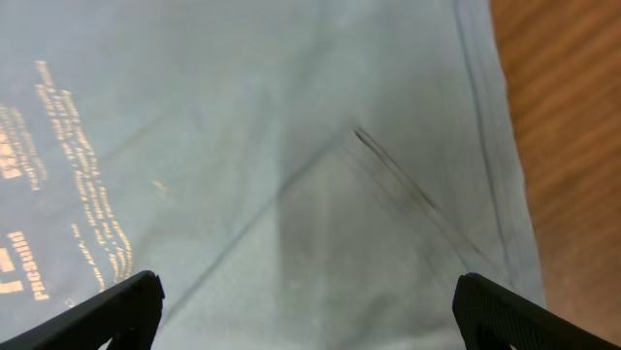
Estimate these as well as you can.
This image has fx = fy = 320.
Measured at the fingertips, my distance to the fabric near [181, 101] is 14.4 centimeters.
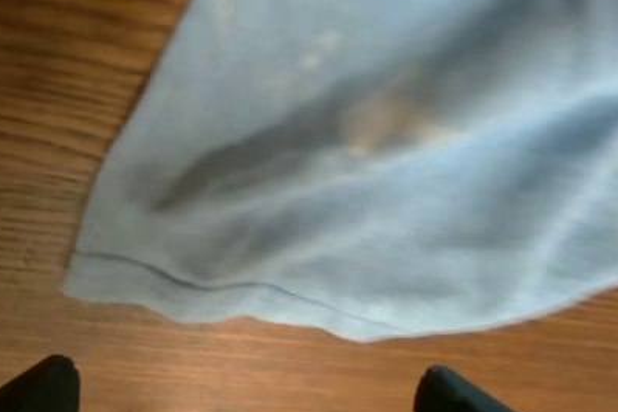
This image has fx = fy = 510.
Measured at the fingertips, my distance to the fabric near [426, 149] is 8.3 centimeters.
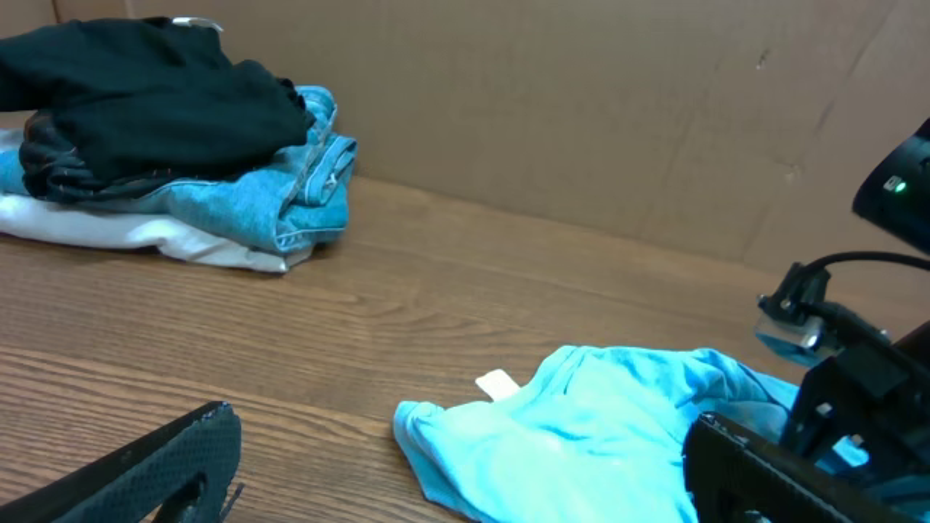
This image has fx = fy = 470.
Measured at the fingertips, my distance to the small white sewn-in label near [499, 385] is 25.5 centimeters.
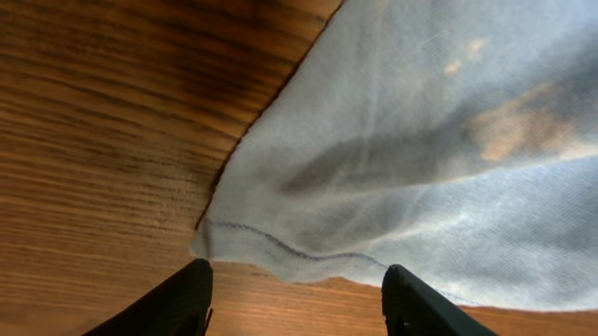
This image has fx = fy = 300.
Measured at the fingertips, my distance to the fabric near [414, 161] is 5.1 centimeters.
